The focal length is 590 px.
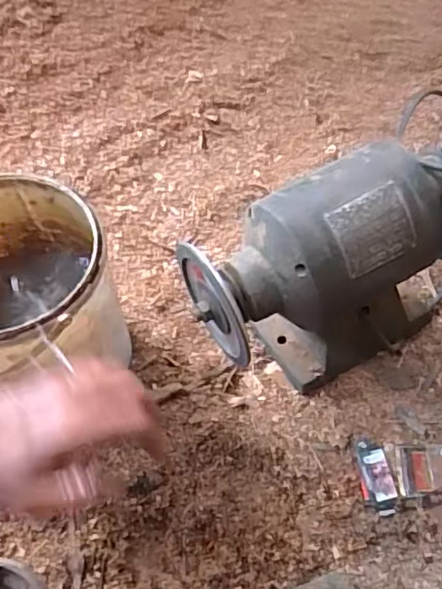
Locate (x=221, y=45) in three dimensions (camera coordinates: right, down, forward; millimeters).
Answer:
(3, -341, 898)

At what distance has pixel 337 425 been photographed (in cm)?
58.2

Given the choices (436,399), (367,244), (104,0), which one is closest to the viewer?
(367,244)

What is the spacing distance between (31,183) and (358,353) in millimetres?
363

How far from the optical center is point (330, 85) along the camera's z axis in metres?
0.869

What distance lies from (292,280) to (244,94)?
0.441 metres

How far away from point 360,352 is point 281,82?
0.438m

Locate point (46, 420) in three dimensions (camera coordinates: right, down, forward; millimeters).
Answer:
(-113, 83, 375)

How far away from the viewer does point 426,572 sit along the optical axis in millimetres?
511

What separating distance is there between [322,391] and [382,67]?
51.5cm

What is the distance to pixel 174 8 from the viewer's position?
905mm

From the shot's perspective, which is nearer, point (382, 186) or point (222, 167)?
point (382, 186)

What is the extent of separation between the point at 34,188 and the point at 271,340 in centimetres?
28.1

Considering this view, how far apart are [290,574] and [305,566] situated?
0.056 feet

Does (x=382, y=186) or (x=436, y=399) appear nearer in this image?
(x=382, y=186)

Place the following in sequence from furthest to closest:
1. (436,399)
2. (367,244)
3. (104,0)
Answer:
(104,0) → (436,399) → (367,244)

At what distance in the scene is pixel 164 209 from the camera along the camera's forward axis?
0.766 m

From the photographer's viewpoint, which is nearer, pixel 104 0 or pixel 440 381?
pixel 440 381

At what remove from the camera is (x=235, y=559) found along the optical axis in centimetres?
52.8

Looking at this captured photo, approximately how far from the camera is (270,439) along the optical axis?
0.580 meters

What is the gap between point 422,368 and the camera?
61.7 cm

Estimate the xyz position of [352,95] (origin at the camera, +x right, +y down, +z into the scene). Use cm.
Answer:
(18.3, -26.5, 86.0)

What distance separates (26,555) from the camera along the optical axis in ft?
1.758
